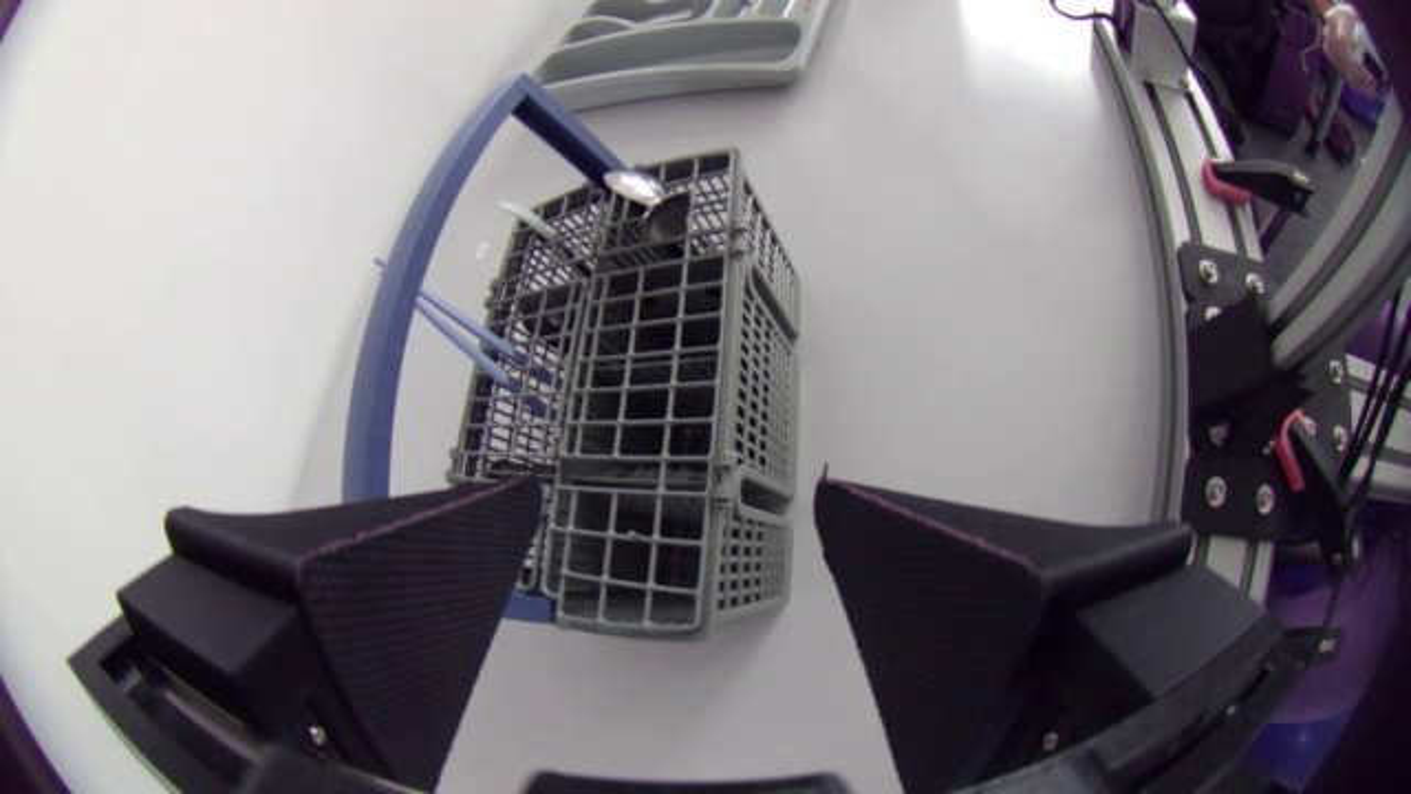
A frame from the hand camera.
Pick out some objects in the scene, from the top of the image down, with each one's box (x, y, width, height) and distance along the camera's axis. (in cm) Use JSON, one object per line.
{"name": "gray dishwasher cutlery basket", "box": [448, 150, 352, 487], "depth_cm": 20.4}
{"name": "silver spoon", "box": [604, 170, 86, 73], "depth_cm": 22.5}

